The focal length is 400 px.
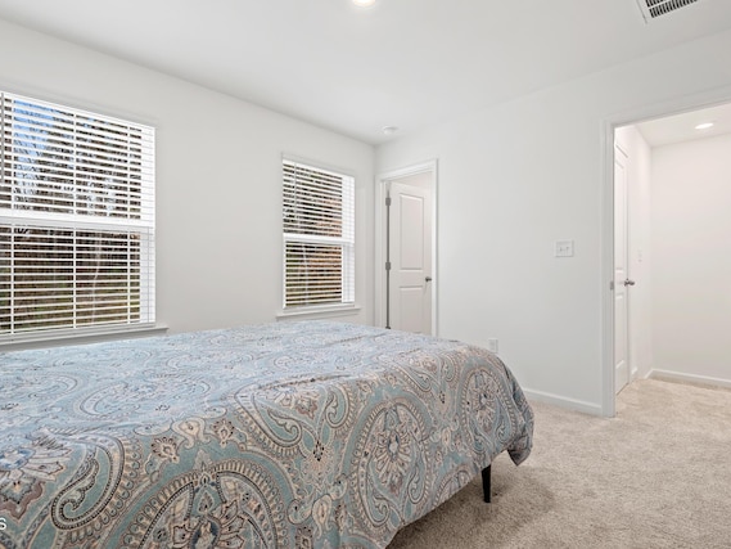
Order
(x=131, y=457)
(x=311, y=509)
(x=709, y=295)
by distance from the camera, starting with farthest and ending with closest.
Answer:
(x=709, y=295), (x=311, y=509), (x=131, y=457)

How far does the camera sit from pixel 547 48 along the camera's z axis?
2499 millimetres

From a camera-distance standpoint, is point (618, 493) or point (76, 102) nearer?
point (618, 493)

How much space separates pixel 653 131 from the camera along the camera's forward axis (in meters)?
3.56

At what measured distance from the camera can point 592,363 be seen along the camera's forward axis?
2846 mm

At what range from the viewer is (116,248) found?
8.95ft

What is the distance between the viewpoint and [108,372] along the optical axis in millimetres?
1381

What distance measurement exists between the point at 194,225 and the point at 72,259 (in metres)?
0.78

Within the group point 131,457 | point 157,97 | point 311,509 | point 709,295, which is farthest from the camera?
point 709,295

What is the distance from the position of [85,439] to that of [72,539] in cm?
20

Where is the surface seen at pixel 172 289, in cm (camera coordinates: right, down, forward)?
(-139, 11, 293)

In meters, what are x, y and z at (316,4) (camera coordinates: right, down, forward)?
(-0.26, -1.43, 2.13)

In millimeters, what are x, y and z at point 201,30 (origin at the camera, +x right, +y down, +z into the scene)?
(-956, -1423, 2365)

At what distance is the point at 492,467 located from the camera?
2029 millimetres

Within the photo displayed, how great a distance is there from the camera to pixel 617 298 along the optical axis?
3224 mm

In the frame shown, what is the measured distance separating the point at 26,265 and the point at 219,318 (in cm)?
121

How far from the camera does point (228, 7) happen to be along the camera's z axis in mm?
2152

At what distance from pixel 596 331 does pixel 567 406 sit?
0.62 metres

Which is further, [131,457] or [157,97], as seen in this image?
[157,97]

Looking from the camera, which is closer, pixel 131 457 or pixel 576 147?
pixel 131 457

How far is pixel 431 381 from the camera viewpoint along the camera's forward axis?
4.79 ft

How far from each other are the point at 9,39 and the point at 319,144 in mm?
2235

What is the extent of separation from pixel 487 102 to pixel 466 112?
249 mm
